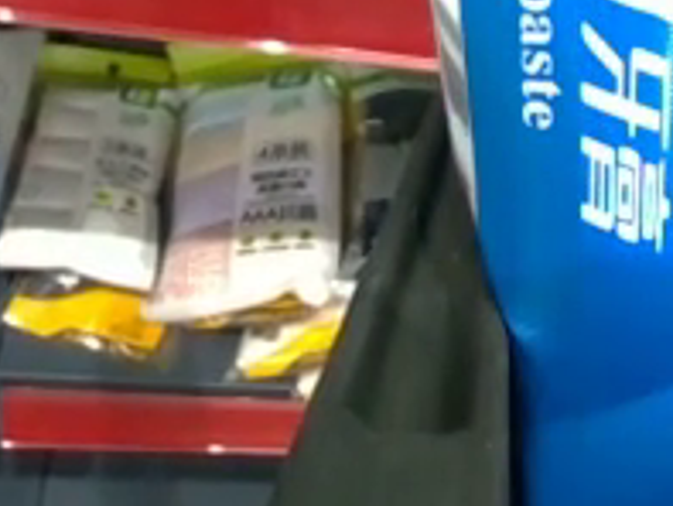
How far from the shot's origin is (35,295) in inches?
30.74

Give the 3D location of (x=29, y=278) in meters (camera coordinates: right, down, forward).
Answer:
(-0.197, 0.015, 0.783)

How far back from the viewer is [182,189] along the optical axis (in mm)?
803

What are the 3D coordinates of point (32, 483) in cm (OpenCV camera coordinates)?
(-27.6, 21.2, 113.5)

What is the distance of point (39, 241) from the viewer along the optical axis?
0.76 metres

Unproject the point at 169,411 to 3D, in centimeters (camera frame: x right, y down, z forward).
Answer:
(-10.5, 10.2, 77.3)

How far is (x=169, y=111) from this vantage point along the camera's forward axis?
2.784ft

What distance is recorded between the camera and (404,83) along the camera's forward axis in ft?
2.64

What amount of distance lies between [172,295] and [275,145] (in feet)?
0.40

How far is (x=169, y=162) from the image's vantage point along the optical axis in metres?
0.83

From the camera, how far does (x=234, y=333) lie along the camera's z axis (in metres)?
0.79

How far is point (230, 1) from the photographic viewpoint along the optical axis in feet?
1.36

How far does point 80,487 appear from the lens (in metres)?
1.14
